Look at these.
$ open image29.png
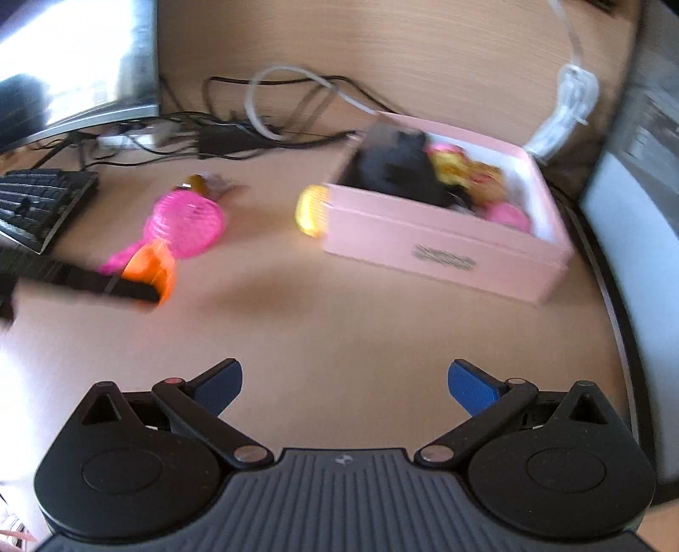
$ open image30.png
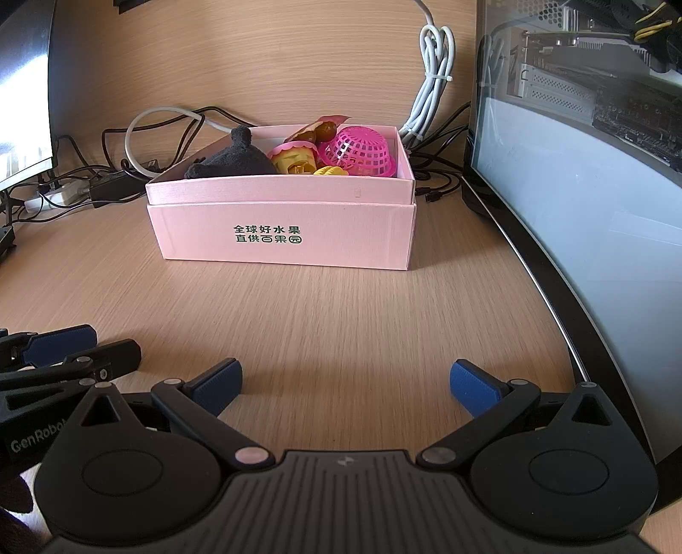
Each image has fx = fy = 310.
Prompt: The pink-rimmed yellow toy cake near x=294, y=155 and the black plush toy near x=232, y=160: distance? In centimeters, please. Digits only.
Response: 6.9

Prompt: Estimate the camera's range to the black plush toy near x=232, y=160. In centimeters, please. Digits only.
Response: 22.5

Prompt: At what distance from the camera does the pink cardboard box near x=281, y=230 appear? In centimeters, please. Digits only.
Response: 21.3

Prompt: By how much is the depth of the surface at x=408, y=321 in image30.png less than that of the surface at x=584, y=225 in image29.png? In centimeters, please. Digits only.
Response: 10.4

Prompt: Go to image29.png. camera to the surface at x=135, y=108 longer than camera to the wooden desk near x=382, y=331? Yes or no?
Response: Yes

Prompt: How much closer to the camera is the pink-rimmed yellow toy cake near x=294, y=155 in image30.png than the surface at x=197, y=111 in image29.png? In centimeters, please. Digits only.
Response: 15.5

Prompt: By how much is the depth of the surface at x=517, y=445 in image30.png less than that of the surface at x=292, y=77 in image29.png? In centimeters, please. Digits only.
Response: 31.0

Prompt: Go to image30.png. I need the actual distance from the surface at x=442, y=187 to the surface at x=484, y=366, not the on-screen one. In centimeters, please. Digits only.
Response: 24.9

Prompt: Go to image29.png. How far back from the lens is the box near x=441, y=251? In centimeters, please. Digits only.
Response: 23.8

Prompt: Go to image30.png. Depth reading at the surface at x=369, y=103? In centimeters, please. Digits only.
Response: 35.8

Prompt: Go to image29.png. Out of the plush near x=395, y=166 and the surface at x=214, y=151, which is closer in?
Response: plush near x=395, y=166

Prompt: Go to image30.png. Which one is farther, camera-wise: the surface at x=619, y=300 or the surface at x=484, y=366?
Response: surface at x=484, y=366

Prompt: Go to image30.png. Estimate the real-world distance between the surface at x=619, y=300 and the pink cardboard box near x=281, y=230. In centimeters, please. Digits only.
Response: 20.7

